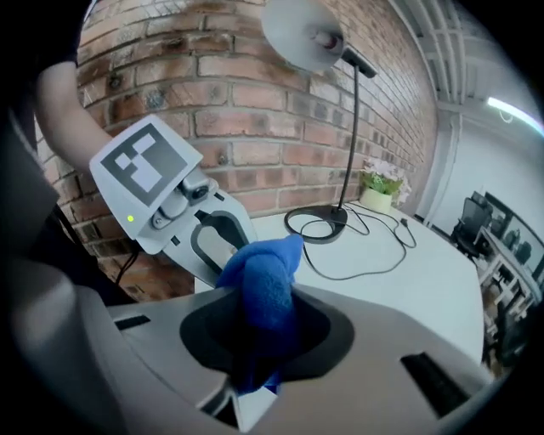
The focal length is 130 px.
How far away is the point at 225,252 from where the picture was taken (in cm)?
23.2

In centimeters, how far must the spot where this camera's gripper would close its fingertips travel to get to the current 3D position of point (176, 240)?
9.1

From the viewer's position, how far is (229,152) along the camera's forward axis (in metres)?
0.242

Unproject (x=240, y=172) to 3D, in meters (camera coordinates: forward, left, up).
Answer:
(0.273, 0.066, 0.098)

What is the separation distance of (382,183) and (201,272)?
0.592m

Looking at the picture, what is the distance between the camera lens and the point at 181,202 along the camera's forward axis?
0.345ft

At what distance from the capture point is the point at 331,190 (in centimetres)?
42.4

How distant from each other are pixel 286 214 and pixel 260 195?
0.286 ft

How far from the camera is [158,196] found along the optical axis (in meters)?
0.078

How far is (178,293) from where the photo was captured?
0.360 metres

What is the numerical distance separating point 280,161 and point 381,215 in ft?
1.418

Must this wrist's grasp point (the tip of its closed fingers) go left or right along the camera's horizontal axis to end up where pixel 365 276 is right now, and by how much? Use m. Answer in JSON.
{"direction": "right", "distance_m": 0.178}

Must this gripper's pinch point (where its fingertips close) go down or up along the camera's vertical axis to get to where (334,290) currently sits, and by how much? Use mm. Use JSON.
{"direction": "down", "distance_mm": 62}

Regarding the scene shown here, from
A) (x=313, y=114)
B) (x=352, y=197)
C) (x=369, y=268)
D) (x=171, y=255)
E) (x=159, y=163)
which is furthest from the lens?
(x=352, y=197)

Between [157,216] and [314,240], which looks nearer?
[157,216]

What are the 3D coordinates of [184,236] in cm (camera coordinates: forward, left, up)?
(11.4, 8.6, -2.1)

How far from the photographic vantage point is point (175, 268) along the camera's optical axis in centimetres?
31.0

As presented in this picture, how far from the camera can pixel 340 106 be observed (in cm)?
27.9

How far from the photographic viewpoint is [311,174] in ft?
1.164

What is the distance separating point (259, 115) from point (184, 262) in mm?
288

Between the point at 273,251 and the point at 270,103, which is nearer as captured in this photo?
the point at 273,251

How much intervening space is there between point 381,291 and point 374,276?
0.033m

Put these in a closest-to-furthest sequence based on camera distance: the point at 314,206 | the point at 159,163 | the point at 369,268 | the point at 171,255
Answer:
1. the point at 159,163
2. the point at 171,255
3. the point at 369,268
4. the point at 314,206

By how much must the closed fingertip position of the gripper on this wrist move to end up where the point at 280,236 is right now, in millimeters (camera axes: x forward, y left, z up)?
(174, -30, 8)

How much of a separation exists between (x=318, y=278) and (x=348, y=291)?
2.08 inches

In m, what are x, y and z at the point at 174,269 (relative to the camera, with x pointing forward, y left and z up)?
(0.311, 0.283, -0.159)
